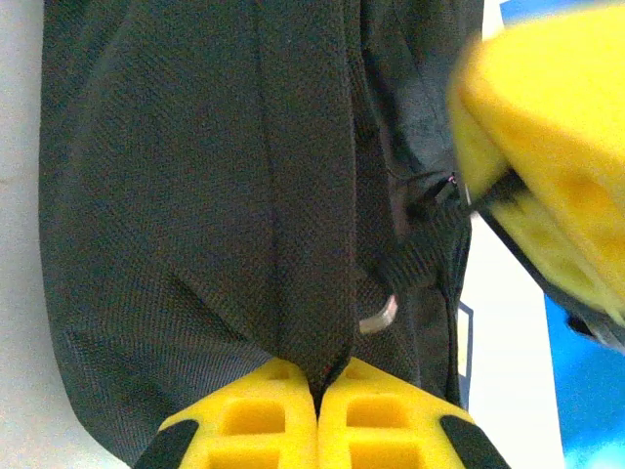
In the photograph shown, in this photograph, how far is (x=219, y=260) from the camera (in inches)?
3.56

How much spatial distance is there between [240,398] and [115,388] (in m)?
0.065

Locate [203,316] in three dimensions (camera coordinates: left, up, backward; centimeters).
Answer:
(2.8, -2.1, -9.8)

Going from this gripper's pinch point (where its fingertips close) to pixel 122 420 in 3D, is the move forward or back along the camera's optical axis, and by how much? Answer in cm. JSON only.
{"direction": "forward", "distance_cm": 2.5}

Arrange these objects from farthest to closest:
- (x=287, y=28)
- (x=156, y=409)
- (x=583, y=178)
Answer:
(x=156, y=409) → (x=287, y=28) → (x=583, y=178)

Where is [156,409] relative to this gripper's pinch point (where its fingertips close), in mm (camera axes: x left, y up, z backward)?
(51, -21, -27)

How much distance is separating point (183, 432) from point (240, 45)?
80mm

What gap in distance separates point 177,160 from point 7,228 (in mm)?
74

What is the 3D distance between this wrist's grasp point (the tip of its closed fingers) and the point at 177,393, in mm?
52

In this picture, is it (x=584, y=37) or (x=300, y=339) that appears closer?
(x=584, y=37)

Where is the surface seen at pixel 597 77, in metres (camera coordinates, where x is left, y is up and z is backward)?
(-0.045, 0.024, -0.060)

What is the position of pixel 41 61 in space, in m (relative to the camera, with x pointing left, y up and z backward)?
(0.098, 0.062, -0.138)

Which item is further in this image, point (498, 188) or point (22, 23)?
point (22, 23)

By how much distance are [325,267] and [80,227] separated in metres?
0.068

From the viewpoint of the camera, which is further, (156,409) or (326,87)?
(156,409)

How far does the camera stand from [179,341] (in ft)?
0.328

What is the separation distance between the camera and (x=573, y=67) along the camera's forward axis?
62mm

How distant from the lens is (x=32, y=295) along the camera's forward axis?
127mm

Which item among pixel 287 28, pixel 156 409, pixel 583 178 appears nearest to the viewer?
pixel 583 178

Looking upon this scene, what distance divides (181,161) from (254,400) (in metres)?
0.058

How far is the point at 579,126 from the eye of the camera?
0.059 meters

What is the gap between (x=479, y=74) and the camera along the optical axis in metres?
0.070

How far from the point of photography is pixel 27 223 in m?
0.128

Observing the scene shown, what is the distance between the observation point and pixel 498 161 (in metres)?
0.076

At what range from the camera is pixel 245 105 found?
0.090 metres

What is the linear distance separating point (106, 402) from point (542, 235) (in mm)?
128

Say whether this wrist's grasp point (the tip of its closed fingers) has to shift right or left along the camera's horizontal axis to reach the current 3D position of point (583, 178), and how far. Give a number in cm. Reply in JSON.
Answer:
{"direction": "right", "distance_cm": 4.2}
